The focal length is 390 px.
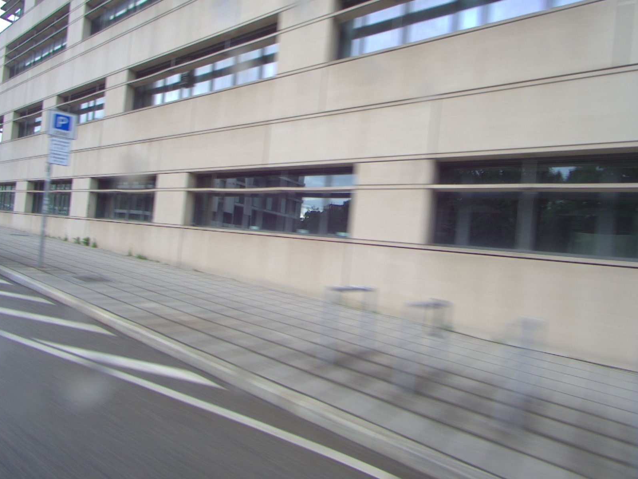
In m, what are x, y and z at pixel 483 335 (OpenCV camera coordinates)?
(3.03, 1.71, 7.20)

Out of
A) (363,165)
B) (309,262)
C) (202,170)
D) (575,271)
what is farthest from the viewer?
(202,170)

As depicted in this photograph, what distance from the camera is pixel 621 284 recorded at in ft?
20.0

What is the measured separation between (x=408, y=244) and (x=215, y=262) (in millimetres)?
6294

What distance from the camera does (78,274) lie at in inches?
371

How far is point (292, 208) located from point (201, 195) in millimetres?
4252

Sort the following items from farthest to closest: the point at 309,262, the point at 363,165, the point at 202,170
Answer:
the point at 202,170
the point at 309,262
the point at 363,165

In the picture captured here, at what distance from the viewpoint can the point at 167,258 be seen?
13.5 meters

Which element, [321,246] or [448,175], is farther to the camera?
[321,246]

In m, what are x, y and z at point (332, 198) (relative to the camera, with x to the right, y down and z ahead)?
(0.36, -1.06, 10.54)

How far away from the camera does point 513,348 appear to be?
6682mm

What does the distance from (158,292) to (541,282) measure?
23.9ft

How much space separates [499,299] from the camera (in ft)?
23.3

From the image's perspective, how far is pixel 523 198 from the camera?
25.0ft

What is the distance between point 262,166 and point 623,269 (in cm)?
838

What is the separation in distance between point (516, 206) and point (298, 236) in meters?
5.03

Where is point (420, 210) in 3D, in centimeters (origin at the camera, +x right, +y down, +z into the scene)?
(209, -56, 814)

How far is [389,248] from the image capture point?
27.8 feet

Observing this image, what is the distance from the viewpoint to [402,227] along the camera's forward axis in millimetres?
8335

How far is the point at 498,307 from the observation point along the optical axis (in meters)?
7.10

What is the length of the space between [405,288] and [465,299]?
123cm

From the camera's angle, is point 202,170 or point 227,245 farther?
point 202,170

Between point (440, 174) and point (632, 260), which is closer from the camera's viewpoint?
point (632, 260)
